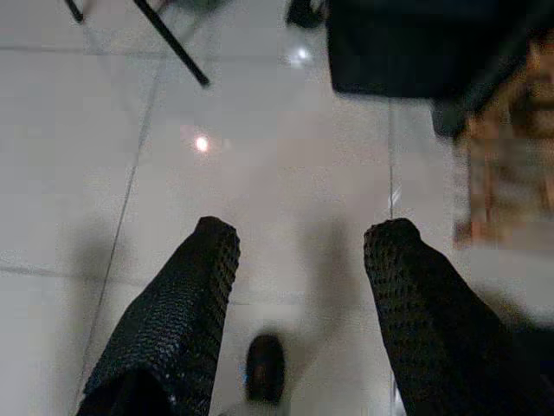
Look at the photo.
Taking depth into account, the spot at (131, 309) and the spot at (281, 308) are 610mm apart.
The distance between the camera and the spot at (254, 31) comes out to 880mm.
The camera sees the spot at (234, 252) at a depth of 94mm.
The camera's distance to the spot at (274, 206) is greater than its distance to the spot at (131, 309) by 651mm.
